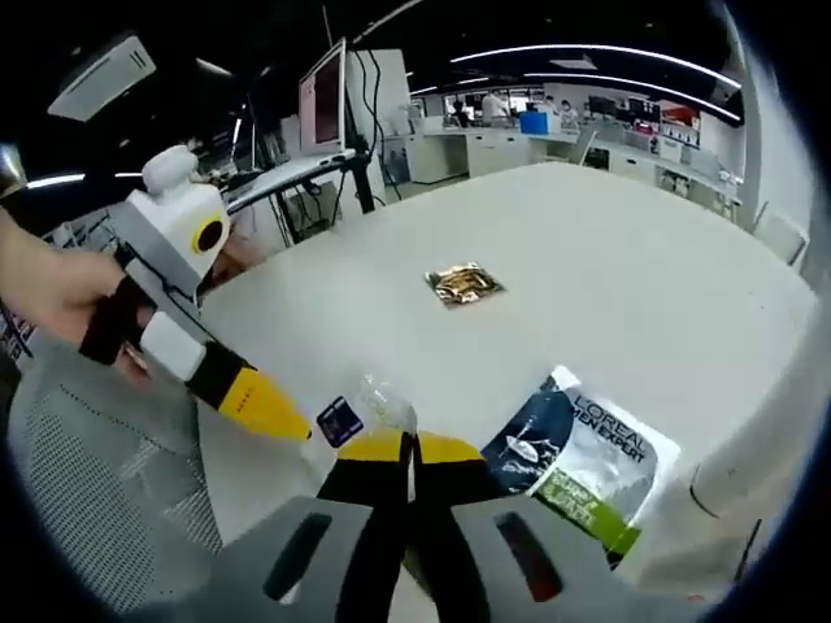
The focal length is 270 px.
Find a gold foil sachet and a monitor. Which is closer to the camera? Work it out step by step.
Gold foil sachet: pixel (464, 283), depth: about 28.2 cm
Monitor: pixel (325, 110), depth: about 44.5 cm
Compare the depths: 28.2 < 44.5
Closer to the camera: gold foil sachet
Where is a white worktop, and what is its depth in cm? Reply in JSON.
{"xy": [623, 260], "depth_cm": 27.0}
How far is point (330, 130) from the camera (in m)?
0.45
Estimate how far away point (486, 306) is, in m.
0.25
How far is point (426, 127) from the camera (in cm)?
304.2
